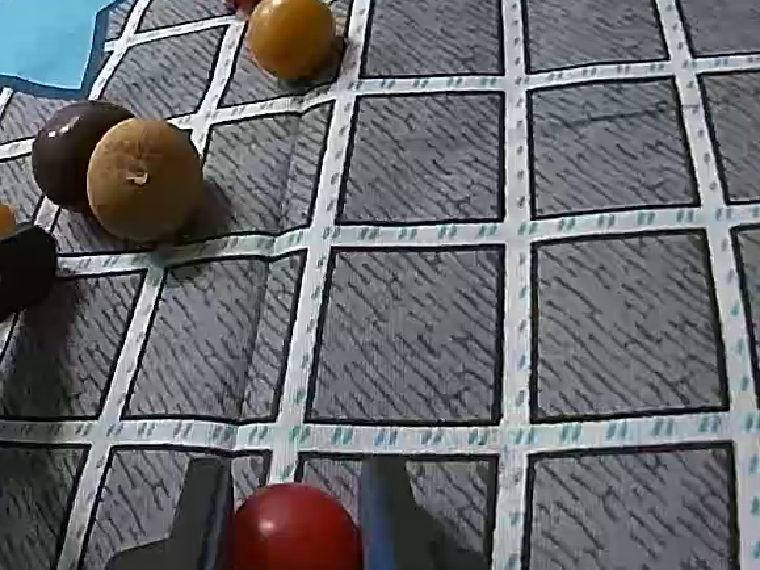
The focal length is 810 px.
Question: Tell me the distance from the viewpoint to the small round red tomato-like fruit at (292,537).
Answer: Approx. 11.0cm.

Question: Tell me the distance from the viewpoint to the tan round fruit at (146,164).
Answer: Approx. 16.6cm.

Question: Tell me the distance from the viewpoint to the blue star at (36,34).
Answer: Approx. 26.0cm.

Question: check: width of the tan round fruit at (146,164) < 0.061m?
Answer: Yep.

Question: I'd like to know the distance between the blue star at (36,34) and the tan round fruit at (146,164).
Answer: Approx. 12.6cm.

